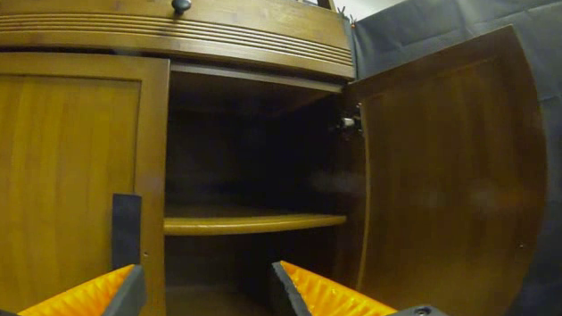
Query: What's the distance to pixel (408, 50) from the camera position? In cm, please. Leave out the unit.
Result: 116.5
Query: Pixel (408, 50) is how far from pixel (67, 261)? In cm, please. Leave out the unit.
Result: 143.4
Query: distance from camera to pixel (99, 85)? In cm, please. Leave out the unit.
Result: 27.0
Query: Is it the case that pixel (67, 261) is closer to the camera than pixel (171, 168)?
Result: Yep
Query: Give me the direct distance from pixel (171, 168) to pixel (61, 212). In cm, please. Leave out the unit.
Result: 41.9
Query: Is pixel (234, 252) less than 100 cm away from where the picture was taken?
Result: Yep
